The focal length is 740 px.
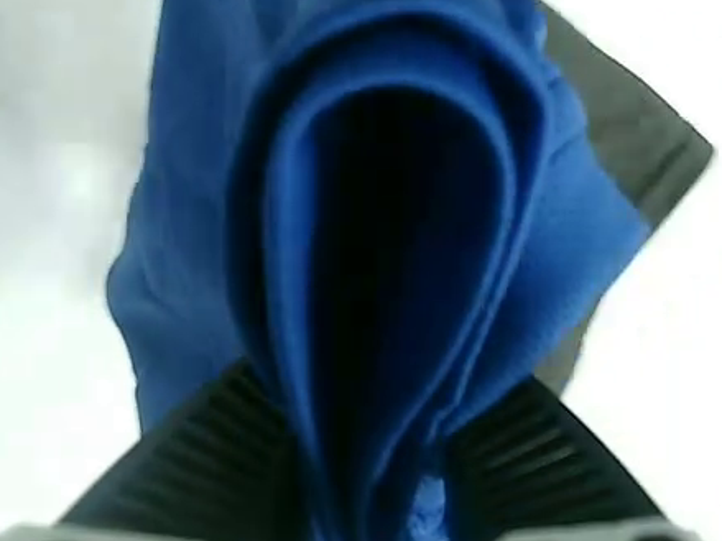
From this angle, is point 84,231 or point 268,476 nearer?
point 268,476

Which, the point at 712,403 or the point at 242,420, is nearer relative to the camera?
the point at 242,420

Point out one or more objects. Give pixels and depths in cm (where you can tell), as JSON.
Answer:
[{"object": "dark green shirt", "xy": [624, 142], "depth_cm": 33.9}, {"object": "blue shirt", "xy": [370, 188]}]

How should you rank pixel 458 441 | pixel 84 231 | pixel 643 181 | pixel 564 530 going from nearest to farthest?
pixel 564 530 < pixel 458 441 < pixel 84 231 < pixel 643 181

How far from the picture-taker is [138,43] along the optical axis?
0.897 ft

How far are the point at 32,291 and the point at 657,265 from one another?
0.972 ft

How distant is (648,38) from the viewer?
0.357 m

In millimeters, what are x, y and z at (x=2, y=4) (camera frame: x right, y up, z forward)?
(-121, 90, 256)

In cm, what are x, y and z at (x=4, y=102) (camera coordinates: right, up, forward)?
(-12.2, 5.8, 26.2)

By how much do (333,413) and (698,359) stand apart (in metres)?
0.366

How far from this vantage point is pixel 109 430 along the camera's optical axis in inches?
11.71

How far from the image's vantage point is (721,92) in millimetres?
381

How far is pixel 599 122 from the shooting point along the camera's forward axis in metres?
0.332

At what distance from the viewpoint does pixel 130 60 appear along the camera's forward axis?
10.77 inches

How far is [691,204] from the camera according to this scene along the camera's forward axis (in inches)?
15.29

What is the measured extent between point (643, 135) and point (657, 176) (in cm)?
2.2

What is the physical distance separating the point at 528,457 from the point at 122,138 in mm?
226

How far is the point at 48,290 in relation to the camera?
28.0 centimetres
